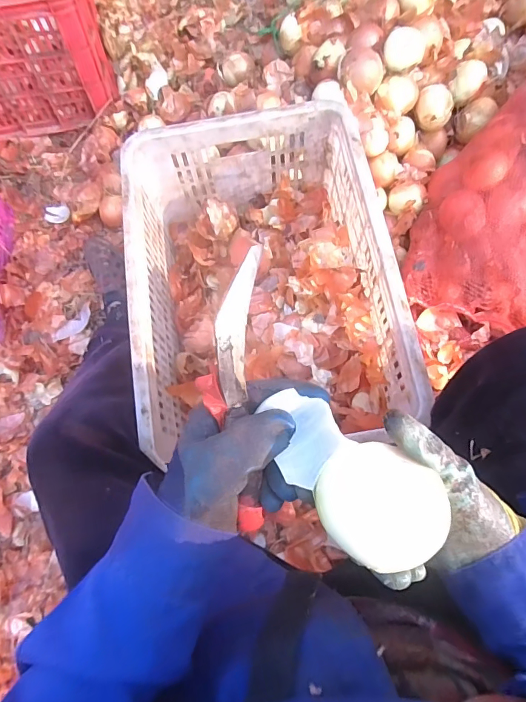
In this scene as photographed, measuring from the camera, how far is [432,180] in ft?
2.70

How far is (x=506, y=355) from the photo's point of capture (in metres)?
0.39

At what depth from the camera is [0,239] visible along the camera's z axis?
2.971ft

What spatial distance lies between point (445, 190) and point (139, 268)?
580 millimetres

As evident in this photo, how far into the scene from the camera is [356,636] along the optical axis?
307 mm

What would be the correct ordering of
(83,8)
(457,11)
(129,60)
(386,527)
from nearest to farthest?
(386,527)
(83,8)
(457,11)
(129,60)

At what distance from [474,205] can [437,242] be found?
0.09m

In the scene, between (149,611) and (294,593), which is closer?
(149,611)

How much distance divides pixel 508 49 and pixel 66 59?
0.96m

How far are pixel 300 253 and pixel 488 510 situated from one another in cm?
52.7

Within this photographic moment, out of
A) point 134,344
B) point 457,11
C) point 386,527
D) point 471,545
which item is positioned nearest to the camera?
point 386,527

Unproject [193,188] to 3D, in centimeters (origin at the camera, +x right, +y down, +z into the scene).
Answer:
(-12.9, -30.0, 78.5)

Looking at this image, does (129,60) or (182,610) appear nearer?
(182,610)

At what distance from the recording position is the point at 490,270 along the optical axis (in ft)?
2.51

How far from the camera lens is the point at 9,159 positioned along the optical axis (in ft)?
3.16

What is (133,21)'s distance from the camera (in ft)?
3.42

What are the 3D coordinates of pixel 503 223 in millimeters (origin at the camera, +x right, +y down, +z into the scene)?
(413, -219, 728)

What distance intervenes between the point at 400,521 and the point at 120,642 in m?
0.18

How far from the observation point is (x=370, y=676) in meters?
0.29

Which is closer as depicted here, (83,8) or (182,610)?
(182,610)

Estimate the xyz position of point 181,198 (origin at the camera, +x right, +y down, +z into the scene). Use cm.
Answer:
(-15.7, -29.4, 81.9)

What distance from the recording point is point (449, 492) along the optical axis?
0.27 metres

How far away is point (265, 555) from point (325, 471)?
0.722 ft
